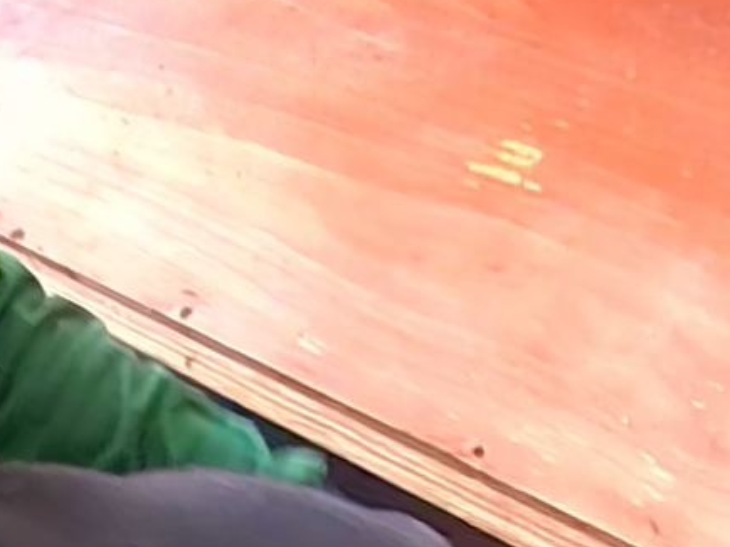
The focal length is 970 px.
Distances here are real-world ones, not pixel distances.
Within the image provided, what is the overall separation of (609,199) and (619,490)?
0.195 metres

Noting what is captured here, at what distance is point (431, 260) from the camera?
53.6 centimetres

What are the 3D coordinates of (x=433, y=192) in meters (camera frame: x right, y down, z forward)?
(0.040, -0.048, 0.580)

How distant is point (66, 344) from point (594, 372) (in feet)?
0.811

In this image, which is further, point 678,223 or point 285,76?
point 285,76

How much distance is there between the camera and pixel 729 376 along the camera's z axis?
468 millimetres

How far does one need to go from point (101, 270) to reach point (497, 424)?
239mm

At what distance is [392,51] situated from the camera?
0.700 meters

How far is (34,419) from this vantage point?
0.395 metres

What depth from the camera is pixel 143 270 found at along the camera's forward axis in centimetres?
54.2

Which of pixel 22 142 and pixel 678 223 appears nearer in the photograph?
pixel 678 223

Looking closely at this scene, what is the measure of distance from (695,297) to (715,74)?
203 mm

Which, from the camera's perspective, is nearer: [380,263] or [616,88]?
[380,263]

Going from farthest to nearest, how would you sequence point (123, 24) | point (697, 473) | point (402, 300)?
point (123, 24) > point (402, 300) > point (697, 473)

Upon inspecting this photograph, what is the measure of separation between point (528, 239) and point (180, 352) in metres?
0.201

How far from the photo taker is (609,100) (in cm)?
63.1

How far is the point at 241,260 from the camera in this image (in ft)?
1.789

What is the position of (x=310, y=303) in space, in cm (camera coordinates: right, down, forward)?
(-2.9, 1.6, 51.7)

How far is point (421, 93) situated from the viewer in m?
0.654

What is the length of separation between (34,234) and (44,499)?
326mm

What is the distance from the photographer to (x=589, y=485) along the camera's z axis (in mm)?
433

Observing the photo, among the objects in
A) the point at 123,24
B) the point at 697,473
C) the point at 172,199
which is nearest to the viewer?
the point at 697,473

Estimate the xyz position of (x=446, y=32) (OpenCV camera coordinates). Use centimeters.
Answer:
(6.0, -17.6, 71.6)
